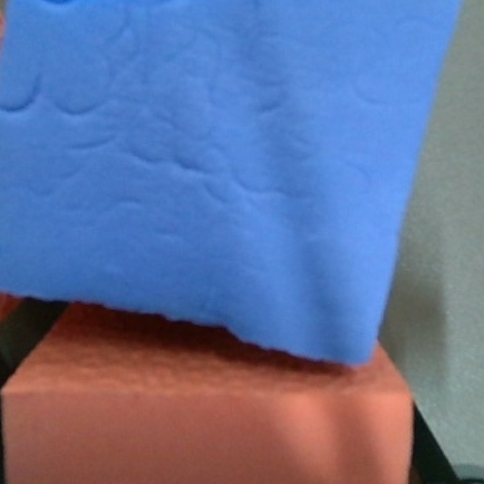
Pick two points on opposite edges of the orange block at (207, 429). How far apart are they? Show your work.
True size ≈ 6.1 cm
Edge pixels: (3, 429), (412, 429)
Apparent size = 412 − 3 = 409 px
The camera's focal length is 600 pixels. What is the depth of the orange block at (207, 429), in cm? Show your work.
Depth = focal length × true size ÷ apparent size = 600 × 6.1 ÷ 409 = 8.9 cm
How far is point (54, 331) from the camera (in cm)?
10.5
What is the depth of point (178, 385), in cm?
8.9
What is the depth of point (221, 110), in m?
0.083
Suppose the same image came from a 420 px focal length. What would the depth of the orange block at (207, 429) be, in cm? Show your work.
Depth = focal length × true size ÷ apparent size = 420 × 6.1 ÷ 409 = 6.3 cm
